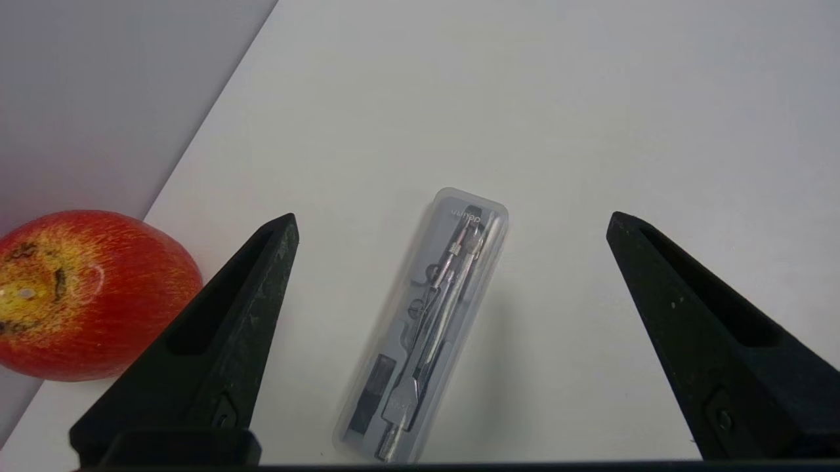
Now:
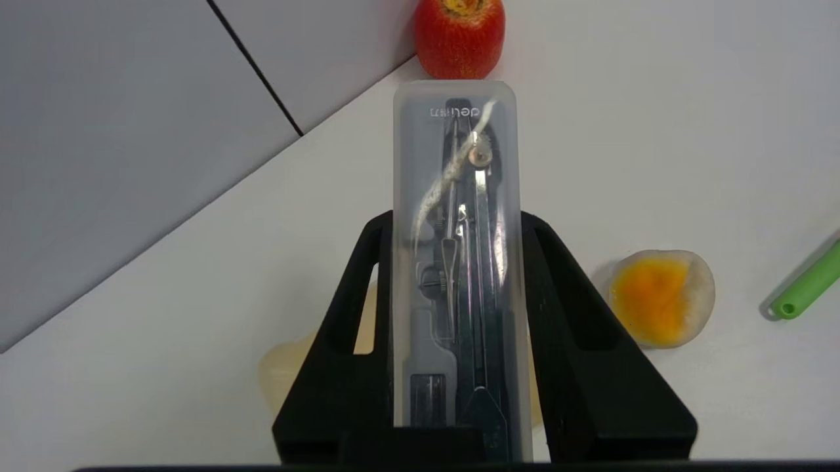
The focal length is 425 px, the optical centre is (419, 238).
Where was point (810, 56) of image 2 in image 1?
[672, 100]
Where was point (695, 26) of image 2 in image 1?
[490, 99]
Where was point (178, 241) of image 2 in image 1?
out of view
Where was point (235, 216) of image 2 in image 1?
out of view
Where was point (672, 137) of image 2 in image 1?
[518, 332]
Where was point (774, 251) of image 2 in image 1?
out of view
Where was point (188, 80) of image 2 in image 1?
out of view
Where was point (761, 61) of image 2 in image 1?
[606, 131]
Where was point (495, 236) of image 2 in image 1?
moved
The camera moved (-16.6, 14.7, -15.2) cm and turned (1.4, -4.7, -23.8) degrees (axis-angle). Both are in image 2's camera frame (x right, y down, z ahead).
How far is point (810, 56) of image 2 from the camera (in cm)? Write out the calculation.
Match in image 1: (672, 100)
Lens distortion: small
Corrected for the turn = (672, 100) rotated by (-1.4, 4.7, 23.8) degrees = (754, 230)
Parallax in y = 230 - 56 = 174 px
Pixels from centre = 230 - 238 = -8 px
Depth = (focal length × move down - pixels from centre × move ahead) / parallax = (425 × 14.7 - (-8) × (-15.2)) / 174 = (6247.5 - 121.6) / 174 = 6125.9 / 174 = 35.2 cm
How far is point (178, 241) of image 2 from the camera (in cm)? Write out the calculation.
Match in image 1: out of view, so can't triangulate
Depth by eye ≈ 37.0 cm
